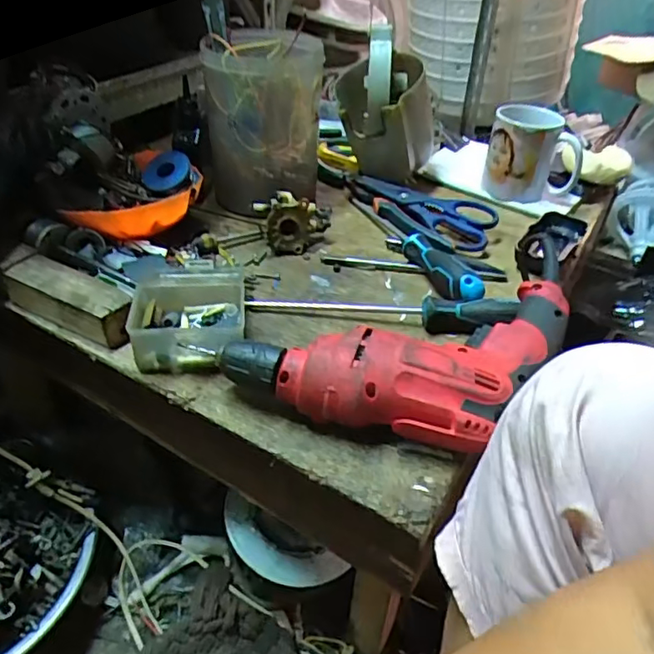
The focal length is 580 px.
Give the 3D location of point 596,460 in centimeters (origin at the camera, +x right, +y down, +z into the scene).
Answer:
(13.3, 6.6, 28.7)

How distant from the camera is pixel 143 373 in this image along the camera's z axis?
478mm

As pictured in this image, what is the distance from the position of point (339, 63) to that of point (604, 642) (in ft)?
3.466

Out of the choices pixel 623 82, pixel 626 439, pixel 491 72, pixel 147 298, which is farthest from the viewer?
pixel 623 82

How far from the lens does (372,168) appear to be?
2.505 feet

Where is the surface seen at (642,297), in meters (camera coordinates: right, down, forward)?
(0.459, -0.043, 0.845)

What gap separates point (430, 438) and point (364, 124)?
0.412 m

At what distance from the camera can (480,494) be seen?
345 mm

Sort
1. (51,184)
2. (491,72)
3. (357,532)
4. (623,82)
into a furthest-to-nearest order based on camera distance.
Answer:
(623,82) → (491,72) → (51,184) → (357,532)

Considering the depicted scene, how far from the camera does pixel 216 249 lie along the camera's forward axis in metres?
0.614

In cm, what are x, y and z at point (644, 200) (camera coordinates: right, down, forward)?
(47.6, -19.0, 87.2)

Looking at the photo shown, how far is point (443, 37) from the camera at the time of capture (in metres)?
0.899

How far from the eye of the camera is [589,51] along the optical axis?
3.015 ft

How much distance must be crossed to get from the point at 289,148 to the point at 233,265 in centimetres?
15.0

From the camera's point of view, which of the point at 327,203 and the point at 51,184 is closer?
the point at 51,184

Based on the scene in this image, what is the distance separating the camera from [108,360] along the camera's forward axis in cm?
48.8

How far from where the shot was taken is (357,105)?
25.96 inches

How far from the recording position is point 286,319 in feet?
1.773

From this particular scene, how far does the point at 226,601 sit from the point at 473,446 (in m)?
0.359

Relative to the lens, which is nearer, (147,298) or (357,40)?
(147,298)

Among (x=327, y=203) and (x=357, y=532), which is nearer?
(x=357, y=532)

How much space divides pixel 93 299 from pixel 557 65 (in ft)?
2.724

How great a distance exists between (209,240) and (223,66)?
0.568ft
